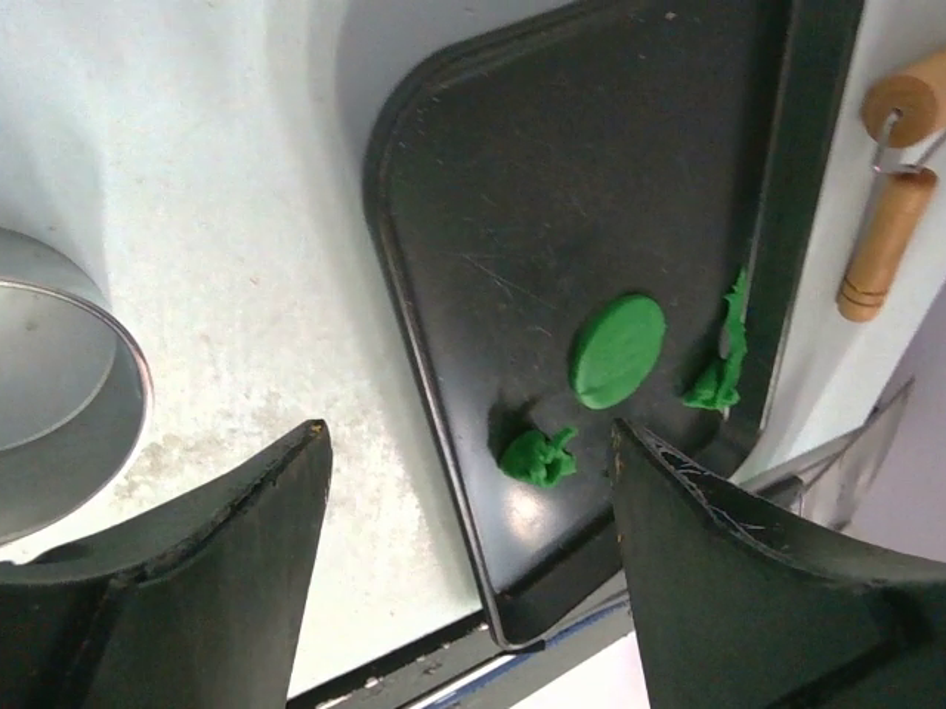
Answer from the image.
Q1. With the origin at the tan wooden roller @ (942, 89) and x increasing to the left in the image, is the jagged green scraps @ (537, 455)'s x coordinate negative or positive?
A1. Positive.

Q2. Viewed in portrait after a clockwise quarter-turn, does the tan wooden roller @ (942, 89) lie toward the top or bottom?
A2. Bottom.

